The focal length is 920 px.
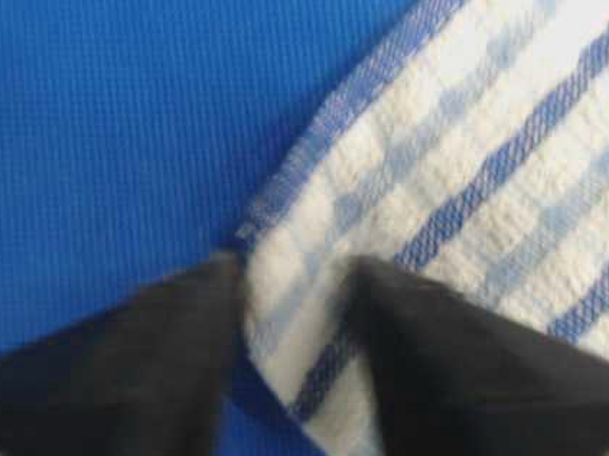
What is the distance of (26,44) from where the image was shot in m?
0.17

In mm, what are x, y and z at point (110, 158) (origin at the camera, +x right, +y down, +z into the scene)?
(-35, -13, 167)

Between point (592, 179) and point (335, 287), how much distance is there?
51mm

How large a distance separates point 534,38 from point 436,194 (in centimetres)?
3.4

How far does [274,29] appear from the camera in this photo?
0.557 feet

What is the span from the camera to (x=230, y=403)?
164mm

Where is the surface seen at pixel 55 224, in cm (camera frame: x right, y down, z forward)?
(-4.5, -0.1, 16.5)

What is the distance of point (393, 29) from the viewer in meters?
0.17

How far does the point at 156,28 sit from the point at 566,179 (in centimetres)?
8.0

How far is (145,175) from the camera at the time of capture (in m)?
0.17

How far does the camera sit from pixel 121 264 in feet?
0.54

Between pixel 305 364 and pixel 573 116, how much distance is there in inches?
2.66

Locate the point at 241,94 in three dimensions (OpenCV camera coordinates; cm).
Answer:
(-1.1, -2.4, 16.8)

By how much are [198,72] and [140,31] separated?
0.01m

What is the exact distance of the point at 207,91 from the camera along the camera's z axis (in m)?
0.17

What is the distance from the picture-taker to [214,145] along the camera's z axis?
0.548 ft

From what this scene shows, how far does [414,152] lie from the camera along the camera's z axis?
169mm

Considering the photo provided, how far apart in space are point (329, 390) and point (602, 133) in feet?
0.23
